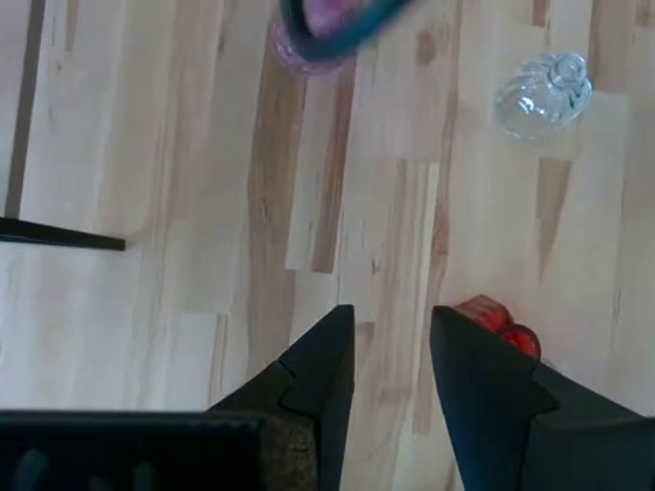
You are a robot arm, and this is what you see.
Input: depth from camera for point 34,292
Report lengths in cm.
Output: Approx. 42 cm.
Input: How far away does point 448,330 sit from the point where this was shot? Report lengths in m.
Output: Approx. 0.09 m.
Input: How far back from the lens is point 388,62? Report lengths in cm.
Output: Approx. 42 cm.
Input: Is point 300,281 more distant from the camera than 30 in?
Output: No.
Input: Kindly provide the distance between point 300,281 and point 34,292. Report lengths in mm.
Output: Approx. 242 mm.
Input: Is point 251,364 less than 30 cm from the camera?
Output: No.
